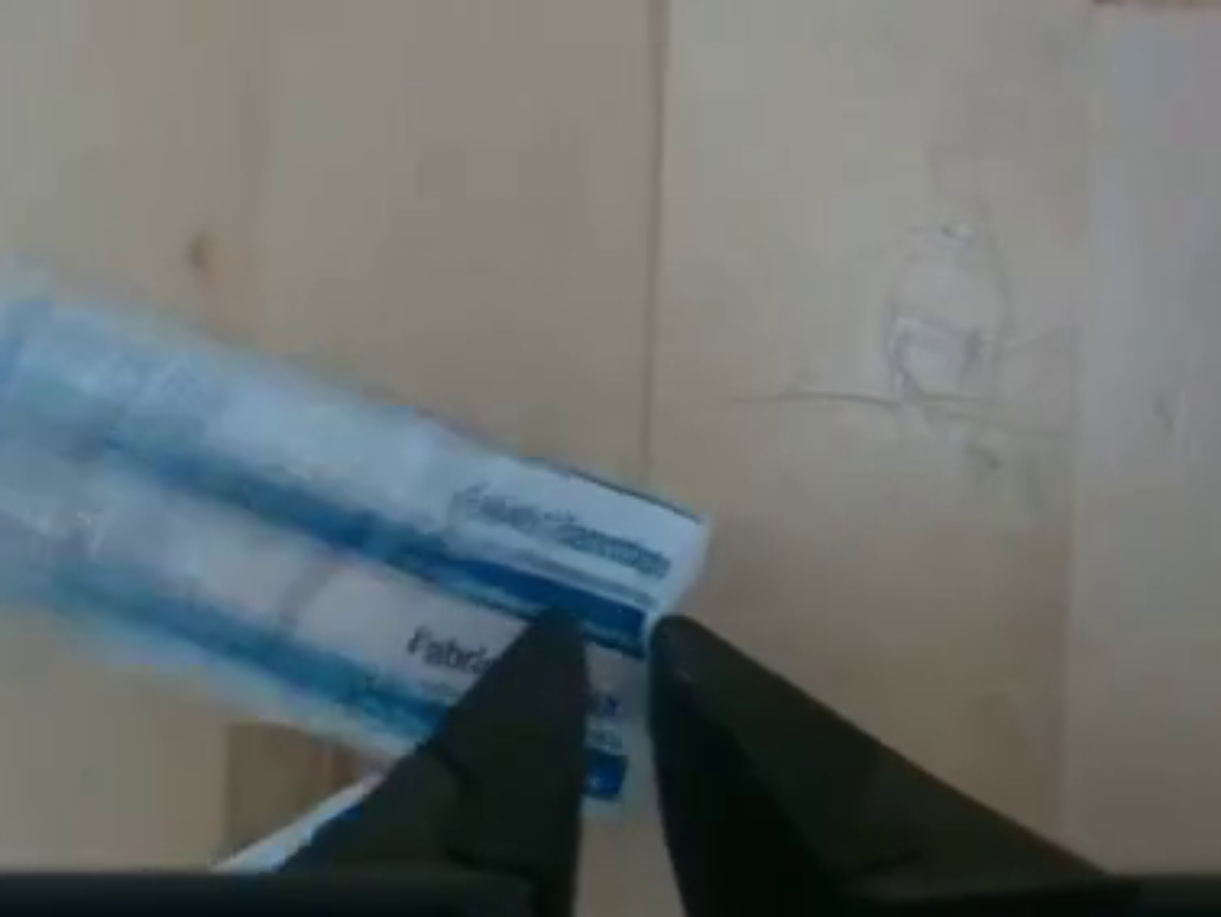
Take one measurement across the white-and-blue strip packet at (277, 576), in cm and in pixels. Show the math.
Physical size ≈ 3.5 cm
Opposite edges: (233, 701), (345, 390)
Apparent size = sqrt((345 - 233)^2 + (701 - 390)^2) = 331 px
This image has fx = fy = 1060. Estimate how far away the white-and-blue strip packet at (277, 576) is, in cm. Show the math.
Depth = focal length * physical size / apparent size = 1060 * 3.5 / 331 = 11.2 cm
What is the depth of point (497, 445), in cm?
11.0
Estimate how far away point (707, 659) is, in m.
0.09
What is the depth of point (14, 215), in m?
0.11
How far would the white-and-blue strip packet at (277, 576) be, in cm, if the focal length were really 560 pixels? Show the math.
Depth = focal length * physical size / apparent size = 560 * 3.5 / 331 = 5.9 cm
